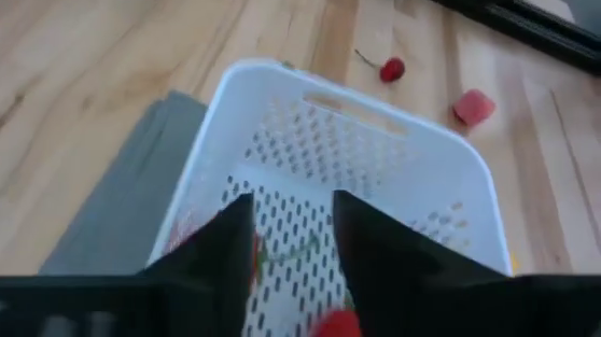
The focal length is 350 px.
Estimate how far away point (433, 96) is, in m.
0.346
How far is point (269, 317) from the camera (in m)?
0.193
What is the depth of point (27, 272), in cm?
17.7
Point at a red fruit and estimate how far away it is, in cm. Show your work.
Position in the image: (475, 107)
Edge pixels: (462, 96), (484, 118)
Size in pixels = √((484 − 462)² + (118 − 96)²) = 31 px
Actual size ≈ 2.9 cm
Distance = focal length × actual size ÷ size in pixels = 350 × 2.9 ÷ 31 = 32.7 cm
